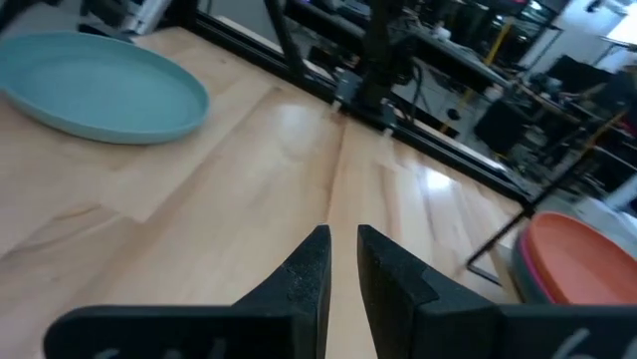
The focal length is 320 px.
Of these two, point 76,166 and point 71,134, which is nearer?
point 76,166

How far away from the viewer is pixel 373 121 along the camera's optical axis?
57.7 centimetres

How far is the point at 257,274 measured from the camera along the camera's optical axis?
0.248 metres

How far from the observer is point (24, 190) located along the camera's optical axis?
0.706 feet

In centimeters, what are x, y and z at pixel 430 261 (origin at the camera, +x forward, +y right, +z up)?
(36.0, 12.7, -8.9)

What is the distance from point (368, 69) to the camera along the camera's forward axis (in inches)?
22.07

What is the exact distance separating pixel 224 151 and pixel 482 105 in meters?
4.509

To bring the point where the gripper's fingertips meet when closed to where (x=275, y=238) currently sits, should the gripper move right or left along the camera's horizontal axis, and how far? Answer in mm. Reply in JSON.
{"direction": "left", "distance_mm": 47}

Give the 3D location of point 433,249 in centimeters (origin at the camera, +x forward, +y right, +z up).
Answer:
(38.0, 13.7, -8.0)

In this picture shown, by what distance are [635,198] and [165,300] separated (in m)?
4.438

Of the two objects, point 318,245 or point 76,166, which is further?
point 76,166

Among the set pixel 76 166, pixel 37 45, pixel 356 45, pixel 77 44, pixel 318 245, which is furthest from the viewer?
pixel 356 45

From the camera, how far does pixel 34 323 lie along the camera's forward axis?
0.166 metres

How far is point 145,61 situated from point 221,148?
158mm

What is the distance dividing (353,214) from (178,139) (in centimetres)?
20.2

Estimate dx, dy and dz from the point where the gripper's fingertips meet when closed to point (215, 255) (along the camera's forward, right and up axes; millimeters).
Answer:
(135, -88, -37)

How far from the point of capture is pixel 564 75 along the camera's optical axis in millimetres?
3863

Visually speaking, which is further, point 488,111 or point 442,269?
point 488,111

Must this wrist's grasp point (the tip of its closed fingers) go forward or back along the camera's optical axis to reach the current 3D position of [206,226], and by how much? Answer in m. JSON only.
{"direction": "forward", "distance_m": 0.151}

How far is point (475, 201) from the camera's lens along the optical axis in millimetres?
544

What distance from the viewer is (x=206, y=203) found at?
0.278 m

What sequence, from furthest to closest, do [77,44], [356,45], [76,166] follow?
[356,45]
[77,44]
[76,166]

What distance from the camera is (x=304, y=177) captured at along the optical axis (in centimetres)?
37.6

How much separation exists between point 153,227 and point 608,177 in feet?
15.243

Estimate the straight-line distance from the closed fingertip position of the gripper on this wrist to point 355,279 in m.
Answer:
0.195

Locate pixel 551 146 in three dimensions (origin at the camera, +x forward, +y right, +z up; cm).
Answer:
(358.1, 262.6, 40.1)

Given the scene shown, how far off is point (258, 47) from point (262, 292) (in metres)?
0.589
